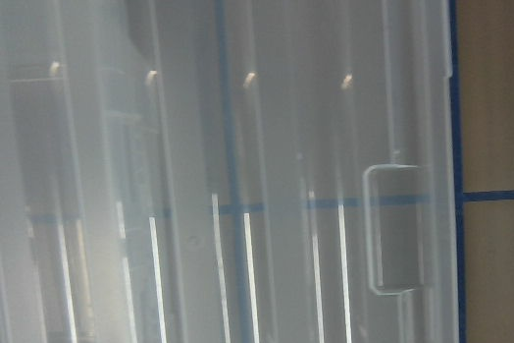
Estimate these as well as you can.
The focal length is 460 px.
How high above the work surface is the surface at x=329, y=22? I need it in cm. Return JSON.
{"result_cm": 0.0}

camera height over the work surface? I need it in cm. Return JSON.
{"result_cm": 48.3}

